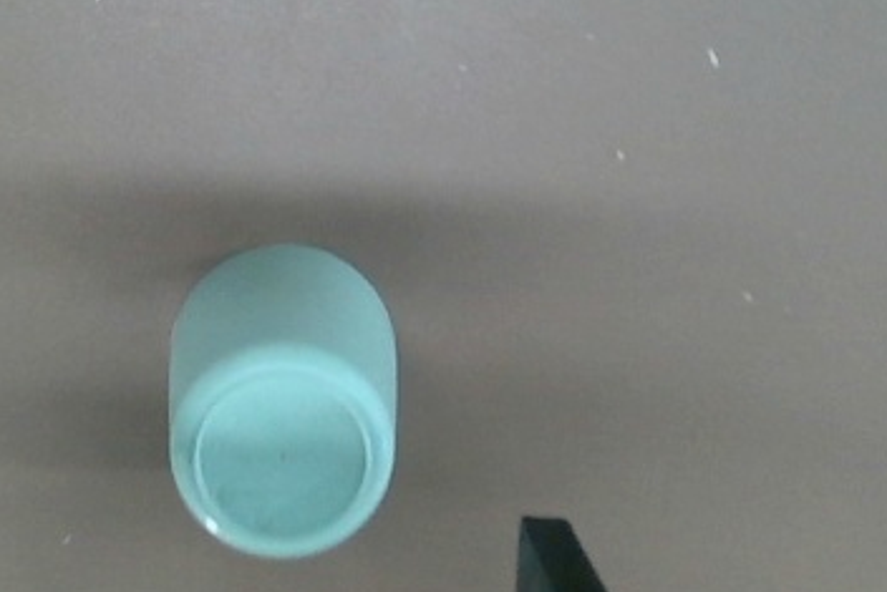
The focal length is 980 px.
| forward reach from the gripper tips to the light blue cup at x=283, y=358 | 8 cm |
